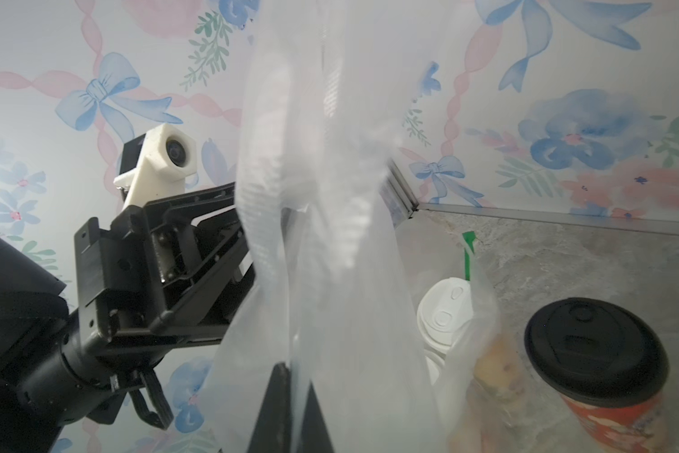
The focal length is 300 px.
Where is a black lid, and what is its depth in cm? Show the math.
Position in the image: (596, 353)
Opposite edges: (583, 402), (608, 303)
Size in pixels = sqrt((608 - 583)**2 + (402 - 303)**2) = 102 px
Actual size ~ 8.2 cm
Distance = focal length * actual size / size in pixels = 300 * 8.2 / 102 = 24.1 cm
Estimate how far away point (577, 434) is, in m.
0.353
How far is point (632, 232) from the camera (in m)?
0.455
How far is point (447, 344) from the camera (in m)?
0.342
